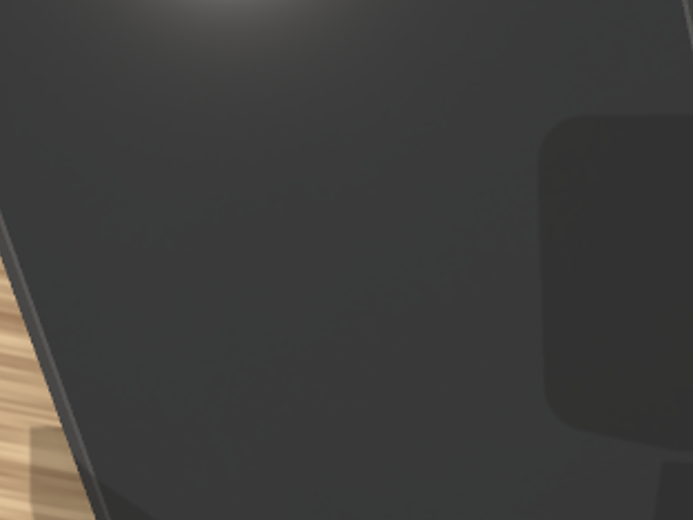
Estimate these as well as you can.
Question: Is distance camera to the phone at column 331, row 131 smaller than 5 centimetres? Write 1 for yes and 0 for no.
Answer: 0

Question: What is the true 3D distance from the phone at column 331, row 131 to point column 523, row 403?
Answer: 3 centimetres

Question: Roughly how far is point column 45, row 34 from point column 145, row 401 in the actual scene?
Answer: 4 centimetres

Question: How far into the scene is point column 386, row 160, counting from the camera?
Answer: 12 centimetres

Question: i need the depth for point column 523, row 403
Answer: 13 centimetres

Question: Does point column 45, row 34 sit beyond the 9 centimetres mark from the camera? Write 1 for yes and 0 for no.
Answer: 1

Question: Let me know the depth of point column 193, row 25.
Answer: 12 centimetres

